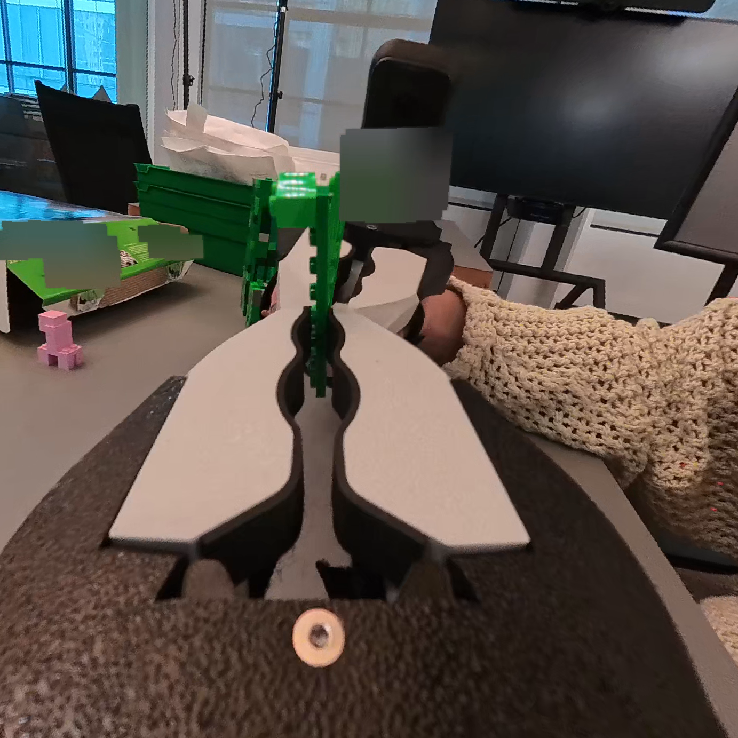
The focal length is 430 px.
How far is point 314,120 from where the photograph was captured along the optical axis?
12.463ft

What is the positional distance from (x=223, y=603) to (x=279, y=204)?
8.4cm

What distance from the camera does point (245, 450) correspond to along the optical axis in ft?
0.251

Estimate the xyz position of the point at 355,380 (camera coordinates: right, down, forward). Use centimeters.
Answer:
(-0.4, 0.2, 9.6)

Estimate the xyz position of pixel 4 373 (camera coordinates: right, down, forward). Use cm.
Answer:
(-25.1, 0.3, 26.5)

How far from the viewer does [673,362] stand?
304 millimetres

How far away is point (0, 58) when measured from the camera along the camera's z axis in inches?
138.02

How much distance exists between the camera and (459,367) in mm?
319

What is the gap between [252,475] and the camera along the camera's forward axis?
73 millimetres

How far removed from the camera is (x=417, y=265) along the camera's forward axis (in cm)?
21.1

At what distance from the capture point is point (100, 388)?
0.903ft

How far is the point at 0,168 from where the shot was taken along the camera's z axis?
2.740m

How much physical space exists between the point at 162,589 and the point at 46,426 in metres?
0.237

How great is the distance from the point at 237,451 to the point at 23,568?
34 millimetres

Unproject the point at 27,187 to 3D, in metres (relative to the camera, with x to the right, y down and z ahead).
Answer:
(-2.548, -1.357, 2.801)
